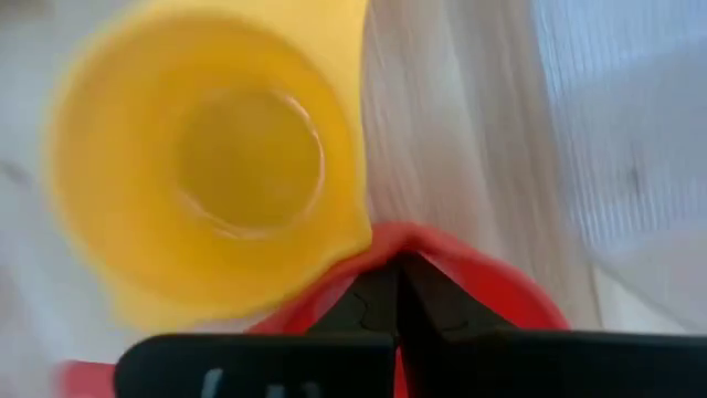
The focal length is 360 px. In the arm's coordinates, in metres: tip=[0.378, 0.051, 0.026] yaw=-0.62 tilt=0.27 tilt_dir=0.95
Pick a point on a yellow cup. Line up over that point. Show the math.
Yellow cup: pixel (210, 155)
Going straight down, the gripper lands at: (385, 245)
Offset right in the image ≈ -0.064 m
Offset up in the image ≈ 0.033 m
Image right, in the arm's axes = (cos(yaw), sin(yaw)) = (cos(-0.62), sin(-0.62)) = (0.814, -0.581)
Image up, in the arm's axes = (-sin(yaw), cos(yaw)) = (0.581, 0.814)
Move = offset right · image right + offset up · image up = -0.064 · (0.814, -0.581) + 0.033 · (0.581, 0.814) = (-0.033, 0.064) m
Target = tip + move = (0.378, 0.051) + (-0.033, 0.064) = (0.345, 0.115) m
Distance to move = √((-0.033)² + 0.064²) = 0.072 m
Lined up to begin with (within 0.02 m)? 0.072 ≥ 0.02, so no
